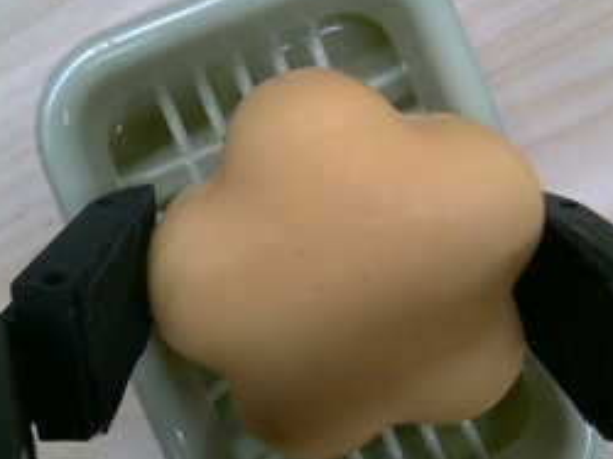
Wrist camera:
Ignore everything else; how wide is the soap?
=> 6.2 centimeters
Depth reading at the soap?
=> 7.5 centimeters
